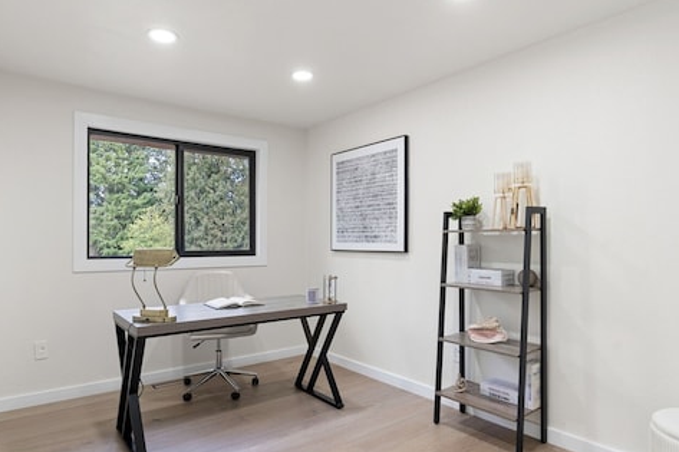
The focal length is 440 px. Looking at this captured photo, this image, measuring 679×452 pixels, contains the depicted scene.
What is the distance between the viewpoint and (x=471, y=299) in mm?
2977

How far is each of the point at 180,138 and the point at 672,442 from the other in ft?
11.9

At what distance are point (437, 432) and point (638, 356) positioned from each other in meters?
1.16

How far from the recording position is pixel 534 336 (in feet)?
8.70

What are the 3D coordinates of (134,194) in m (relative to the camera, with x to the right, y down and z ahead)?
(-1.67, -0.25, 3.48)

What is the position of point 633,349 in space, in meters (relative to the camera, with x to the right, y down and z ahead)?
(1.45, 0.62, 2.26)

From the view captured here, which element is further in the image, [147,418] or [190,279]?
[190,279]

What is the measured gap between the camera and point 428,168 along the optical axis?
3297 mm

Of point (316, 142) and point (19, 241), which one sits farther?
point (316, 142)

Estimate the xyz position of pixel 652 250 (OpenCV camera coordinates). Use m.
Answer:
(1.51, 0.12, 2.22)

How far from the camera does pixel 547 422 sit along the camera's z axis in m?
2.58

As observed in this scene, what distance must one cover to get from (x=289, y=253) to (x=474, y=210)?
210cm

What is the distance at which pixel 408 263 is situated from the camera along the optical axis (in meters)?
3.44

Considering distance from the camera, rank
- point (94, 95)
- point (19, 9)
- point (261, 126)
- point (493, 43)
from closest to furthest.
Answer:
point (19, 9) < point (493, 43) < point (94, 95) < point (261, 126)

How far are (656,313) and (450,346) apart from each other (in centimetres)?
125

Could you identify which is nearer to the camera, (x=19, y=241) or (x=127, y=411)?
(x=127, y=411)

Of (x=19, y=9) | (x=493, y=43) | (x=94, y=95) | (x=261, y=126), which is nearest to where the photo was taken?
(x=19, y=9)

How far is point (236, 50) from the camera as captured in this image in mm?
2674

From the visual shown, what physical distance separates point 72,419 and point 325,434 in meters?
1.64

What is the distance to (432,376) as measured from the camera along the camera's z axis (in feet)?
10.6

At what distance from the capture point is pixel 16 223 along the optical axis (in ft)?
9.45

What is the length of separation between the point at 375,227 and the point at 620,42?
6.50 ft

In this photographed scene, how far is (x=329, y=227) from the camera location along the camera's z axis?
4.20 metres
